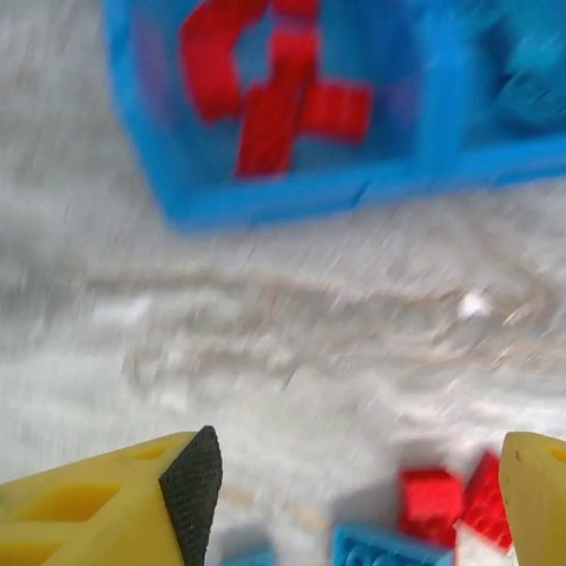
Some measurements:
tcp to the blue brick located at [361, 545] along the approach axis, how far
9.7 centimeters
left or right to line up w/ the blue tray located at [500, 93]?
right
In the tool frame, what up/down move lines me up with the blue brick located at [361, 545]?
16.7 centimeters down
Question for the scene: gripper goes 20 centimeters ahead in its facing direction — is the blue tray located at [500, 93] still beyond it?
yes
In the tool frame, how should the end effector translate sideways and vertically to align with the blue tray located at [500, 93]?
10.1 centimeters right / 5.3 centimeters up
